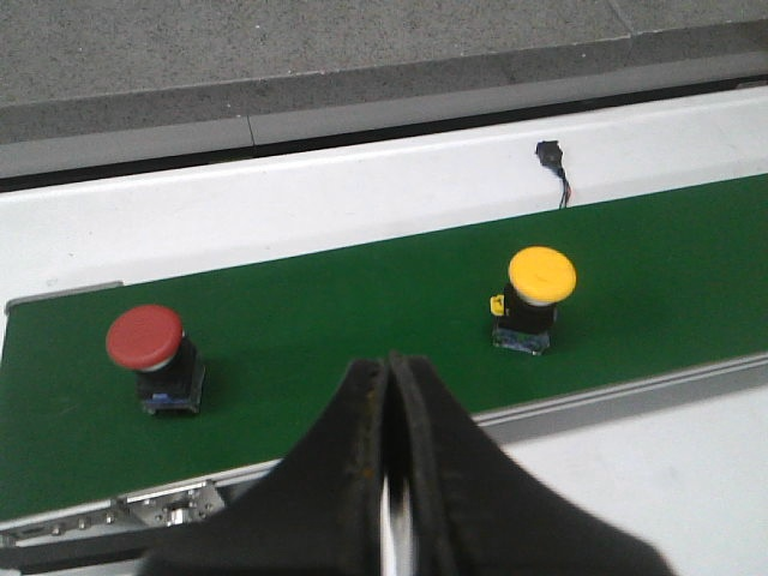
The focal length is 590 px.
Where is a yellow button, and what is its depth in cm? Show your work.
Pixel: (543, 275)
Edge pixels: (509, 274), (575, 274)
Apparent size = 575 − 509 = 66 px
Physical size ≈ 3.7 cm
Depth = focal length × physical size / apparent size = 590 × 3.7 / 66 = 33.1 cm
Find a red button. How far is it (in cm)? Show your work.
Pixel: (145, 336)
Edge pixels: (107, 337), (181, 337)
Apparent size = 181 − 107 = 74 px
Physical size ≈ 3.8 cm
Depth = focal length × physical size / apparent size = 590 × 3.8 / 74 = 30.3 cm
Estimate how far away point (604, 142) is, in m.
0.607
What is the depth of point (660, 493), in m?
0.403
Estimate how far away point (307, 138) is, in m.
0.594
